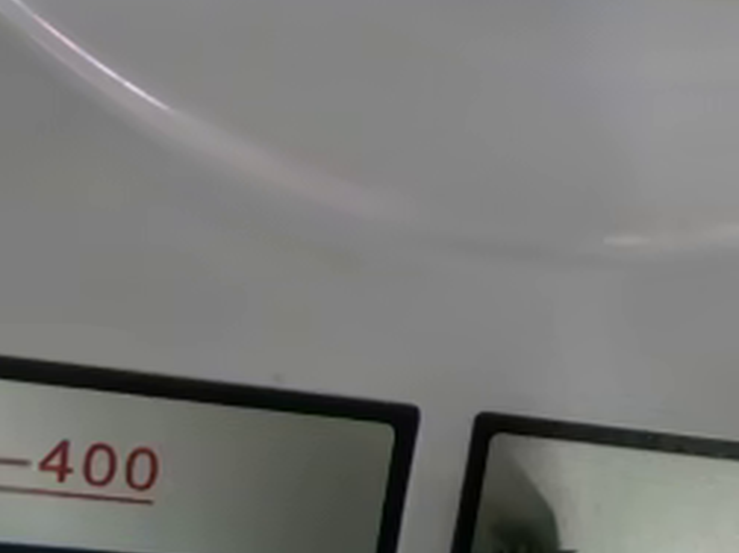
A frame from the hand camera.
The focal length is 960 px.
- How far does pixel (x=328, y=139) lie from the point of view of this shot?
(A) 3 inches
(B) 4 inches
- (B) 4 inches
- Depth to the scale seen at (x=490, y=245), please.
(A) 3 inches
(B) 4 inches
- (B) 4 inches
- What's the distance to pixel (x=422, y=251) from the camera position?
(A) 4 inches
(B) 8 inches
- (A) 4 inches
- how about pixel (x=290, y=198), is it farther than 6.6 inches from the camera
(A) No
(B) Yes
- (A) No
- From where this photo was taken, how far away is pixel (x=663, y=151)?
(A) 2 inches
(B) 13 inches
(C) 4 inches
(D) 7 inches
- (C) 4 inches
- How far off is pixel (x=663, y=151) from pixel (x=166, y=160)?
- 2 inches
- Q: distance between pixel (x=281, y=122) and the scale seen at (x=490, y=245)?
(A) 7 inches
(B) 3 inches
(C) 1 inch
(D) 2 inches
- (C) 1 inch
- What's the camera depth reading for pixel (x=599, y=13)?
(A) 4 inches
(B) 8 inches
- (A) 4 inches
